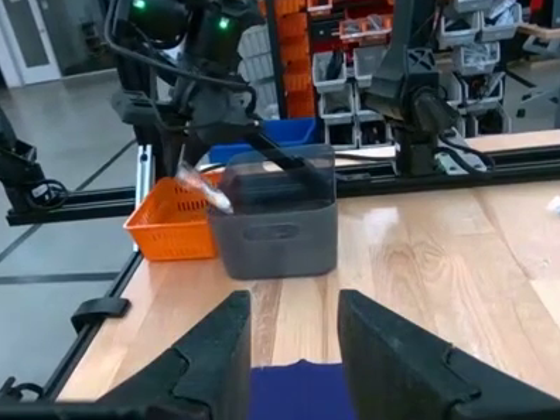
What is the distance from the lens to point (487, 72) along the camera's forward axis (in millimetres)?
2030

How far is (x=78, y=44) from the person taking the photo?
17.114 ft

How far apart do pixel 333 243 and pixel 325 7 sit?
6.581 feet

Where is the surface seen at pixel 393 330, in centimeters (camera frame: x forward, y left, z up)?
(8.1, -2.0, -2.1)

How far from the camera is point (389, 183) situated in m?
0.633

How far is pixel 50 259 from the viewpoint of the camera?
2.189 metres

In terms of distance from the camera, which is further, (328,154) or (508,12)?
(508,12)

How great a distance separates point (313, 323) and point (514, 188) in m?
0.347

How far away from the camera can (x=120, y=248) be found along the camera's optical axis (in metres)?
2.224

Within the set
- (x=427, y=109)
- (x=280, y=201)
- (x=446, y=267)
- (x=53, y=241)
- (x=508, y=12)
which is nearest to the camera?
(x=446, y=267)

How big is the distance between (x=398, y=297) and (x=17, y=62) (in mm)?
5941

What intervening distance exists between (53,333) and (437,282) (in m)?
1.641

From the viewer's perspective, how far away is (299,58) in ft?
8.150

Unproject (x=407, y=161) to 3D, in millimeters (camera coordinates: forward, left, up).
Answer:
(631, -170, 64)

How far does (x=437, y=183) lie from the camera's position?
625mm

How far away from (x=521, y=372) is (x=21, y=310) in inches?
77.60

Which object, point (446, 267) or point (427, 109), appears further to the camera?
point (427, 109)

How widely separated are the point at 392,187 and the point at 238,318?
573 millimetres

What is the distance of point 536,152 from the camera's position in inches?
25.53

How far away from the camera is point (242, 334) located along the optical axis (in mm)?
82

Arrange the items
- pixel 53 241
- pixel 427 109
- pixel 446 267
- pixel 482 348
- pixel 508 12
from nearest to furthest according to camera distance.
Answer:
pixel 482 348 < pixel 446 267 < pixel 427 109 < pixel 508 12 < pixel 53 241

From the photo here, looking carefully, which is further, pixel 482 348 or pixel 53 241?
pixel 53 241

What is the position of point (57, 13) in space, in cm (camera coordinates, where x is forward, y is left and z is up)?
(505.9, 251.6, 221.6)
